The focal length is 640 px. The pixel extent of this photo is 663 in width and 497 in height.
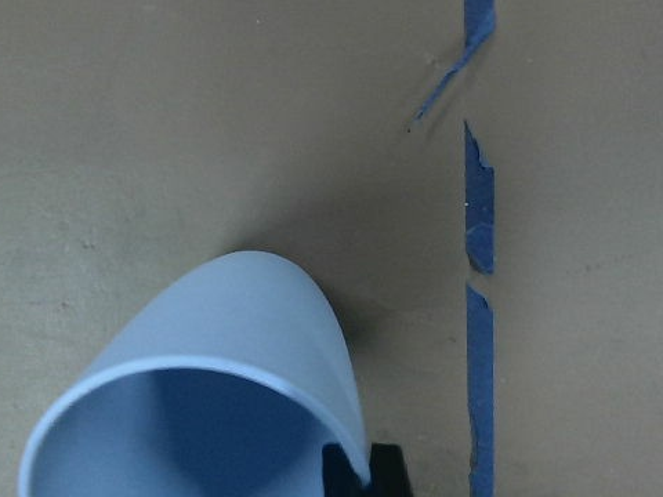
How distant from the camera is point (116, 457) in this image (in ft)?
0.55

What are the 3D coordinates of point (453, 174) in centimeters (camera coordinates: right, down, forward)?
(4.3, -2.6, 22.6)

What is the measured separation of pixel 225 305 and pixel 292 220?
2.89 inches

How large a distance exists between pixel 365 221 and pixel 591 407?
0.368 feet

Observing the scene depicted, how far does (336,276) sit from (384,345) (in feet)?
0.11

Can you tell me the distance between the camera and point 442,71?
219 millimetres

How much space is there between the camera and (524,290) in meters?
0.23

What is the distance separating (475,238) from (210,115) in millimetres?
104

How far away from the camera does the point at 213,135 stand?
22.6 cm

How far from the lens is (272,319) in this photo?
0.527 ft

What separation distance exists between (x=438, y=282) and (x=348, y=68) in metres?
0.08

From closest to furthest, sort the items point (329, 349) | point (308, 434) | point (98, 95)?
point (329, 349), point (308, 434), point (98, 95)

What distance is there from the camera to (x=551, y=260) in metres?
0.23

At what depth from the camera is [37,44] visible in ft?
0.72

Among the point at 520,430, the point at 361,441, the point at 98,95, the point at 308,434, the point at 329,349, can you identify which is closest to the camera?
the point at 361,441

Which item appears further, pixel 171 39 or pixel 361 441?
pixel 171 39

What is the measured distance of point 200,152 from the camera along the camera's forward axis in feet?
0.74

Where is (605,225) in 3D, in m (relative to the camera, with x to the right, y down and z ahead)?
(0.097, -0.008, 0.228)

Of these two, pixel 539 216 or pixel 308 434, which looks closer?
pixel 308 434

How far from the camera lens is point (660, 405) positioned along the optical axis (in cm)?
24.2

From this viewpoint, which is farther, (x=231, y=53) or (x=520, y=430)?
(x=520, y=430)

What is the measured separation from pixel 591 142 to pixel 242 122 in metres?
0.12

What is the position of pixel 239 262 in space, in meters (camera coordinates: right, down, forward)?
(-0.031, 0.005, 0.213)
